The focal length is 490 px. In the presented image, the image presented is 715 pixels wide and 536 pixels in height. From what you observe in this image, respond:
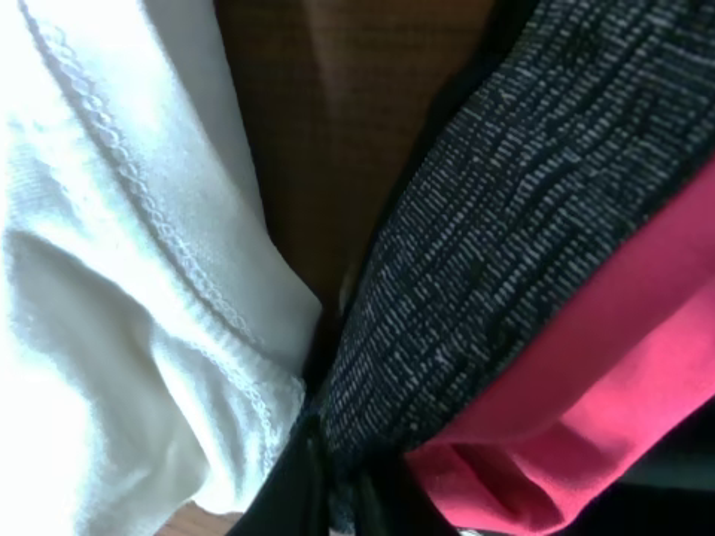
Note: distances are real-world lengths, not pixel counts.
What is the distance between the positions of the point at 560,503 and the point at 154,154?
8.7 cm

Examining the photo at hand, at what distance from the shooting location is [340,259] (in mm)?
106

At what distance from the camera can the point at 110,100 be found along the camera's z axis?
61mm

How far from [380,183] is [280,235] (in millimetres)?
26

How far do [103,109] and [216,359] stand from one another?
42 millimetres

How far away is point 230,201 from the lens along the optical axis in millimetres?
71

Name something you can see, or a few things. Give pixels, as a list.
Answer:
- waistband (534, 224)

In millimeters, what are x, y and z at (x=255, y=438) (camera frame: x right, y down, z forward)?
(-19, 32, 90)

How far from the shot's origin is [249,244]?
0.076m

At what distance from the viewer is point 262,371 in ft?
0.284

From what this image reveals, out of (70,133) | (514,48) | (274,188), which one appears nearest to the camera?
(70,133)

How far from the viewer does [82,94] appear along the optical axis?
0.195 ft

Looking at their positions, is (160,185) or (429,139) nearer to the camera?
(160,185)

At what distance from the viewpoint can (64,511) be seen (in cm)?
7.1

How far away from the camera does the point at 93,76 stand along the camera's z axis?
5.9 centimetres

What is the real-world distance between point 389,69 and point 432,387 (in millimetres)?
58

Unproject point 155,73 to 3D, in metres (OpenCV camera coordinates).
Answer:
(-0.026, -0.025, 0.060)

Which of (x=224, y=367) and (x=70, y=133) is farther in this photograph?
(x=224, y=367)
